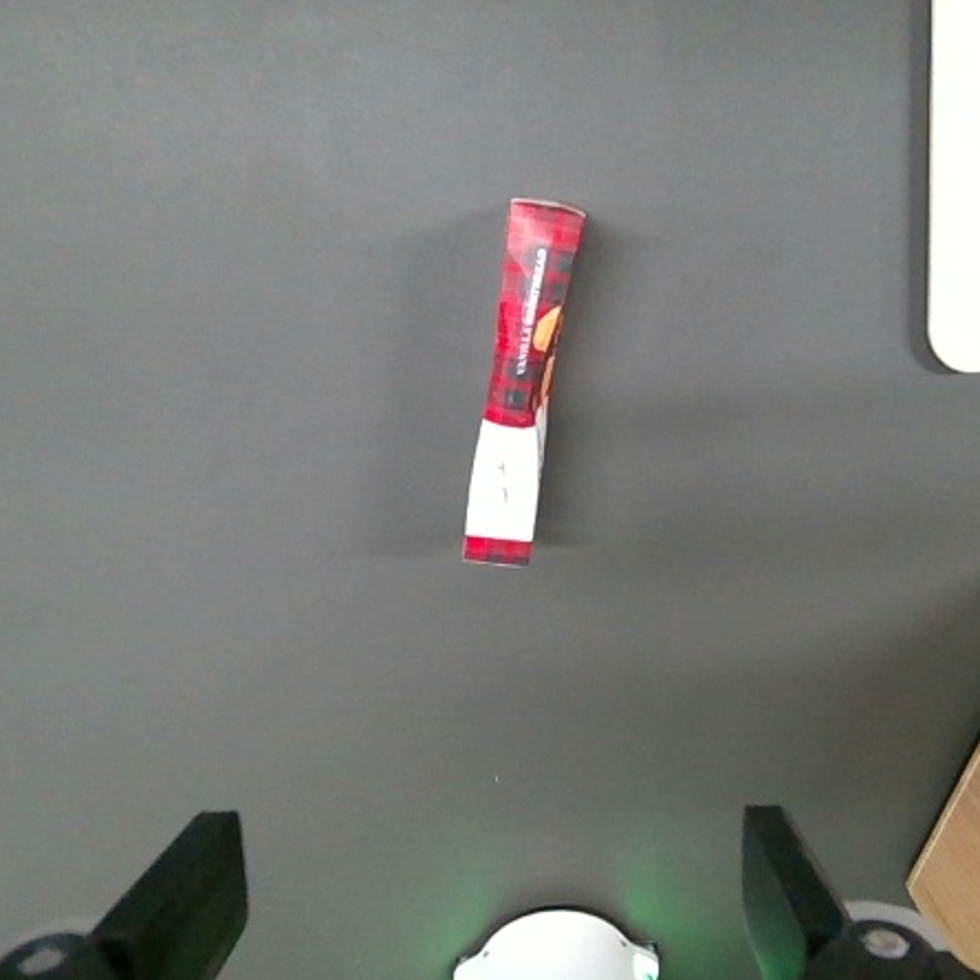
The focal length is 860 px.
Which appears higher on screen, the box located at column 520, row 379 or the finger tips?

the box located at column 520, row 379

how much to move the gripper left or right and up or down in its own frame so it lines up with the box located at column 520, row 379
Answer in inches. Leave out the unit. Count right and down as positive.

-0.1, -3.5

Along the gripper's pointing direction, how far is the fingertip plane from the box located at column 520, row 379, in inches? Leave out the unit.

12.9

